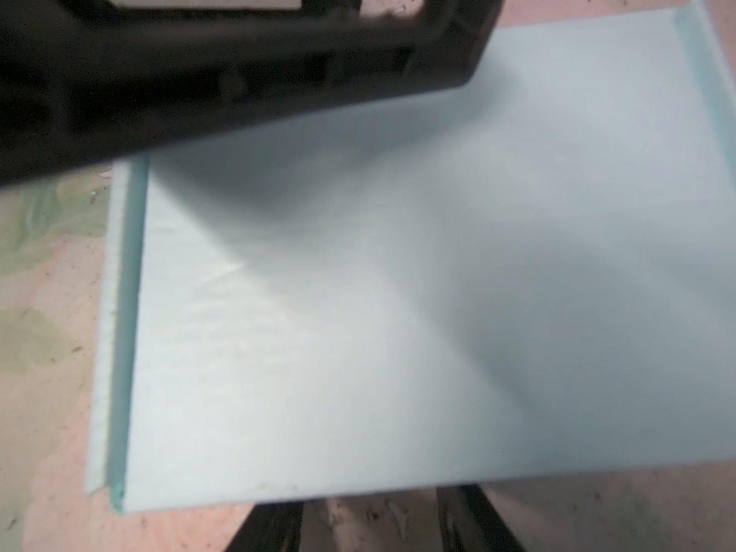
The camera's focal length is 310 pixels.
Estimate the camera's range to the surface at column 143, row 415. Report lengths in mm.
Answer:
Approximately 62 mm.
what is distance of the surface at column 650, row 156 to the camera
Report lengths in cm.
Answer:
I'd estimate 8.1 cm.
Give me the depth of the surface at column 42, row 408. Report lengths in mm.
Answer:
About 106 mm from the camera.
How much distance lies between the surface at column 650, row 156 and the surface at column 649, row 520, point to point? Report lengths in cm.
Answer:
~9.8 cm
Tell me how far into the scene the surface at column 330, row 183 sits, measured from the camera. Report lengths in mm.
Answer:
Approximately 77 mm.
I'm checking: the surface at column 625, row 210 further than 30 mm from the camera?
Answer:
Yes.
